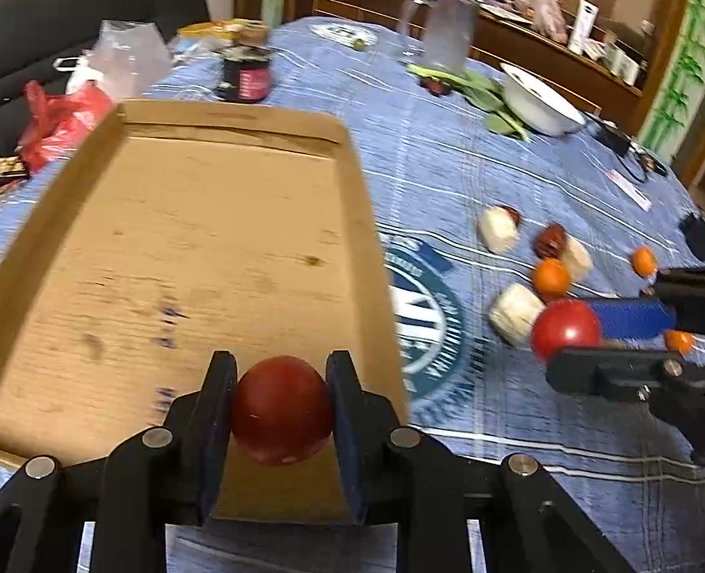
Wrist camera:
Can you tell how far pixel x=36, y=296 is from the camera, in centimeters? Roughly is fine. 18 centimeters
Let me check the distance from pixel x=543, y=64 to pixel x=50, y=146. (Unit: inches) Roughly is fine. 48 inches
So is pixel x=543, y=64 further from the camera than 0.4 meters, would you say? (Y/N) Y
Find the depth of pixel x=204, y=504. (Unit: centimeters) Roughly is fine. 7 centimeters
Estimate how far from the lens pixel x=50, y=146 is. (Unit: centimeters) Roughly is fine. 54 centimeters
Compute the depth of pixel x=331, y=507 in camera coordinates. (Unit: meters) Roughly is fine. 0.15 meters
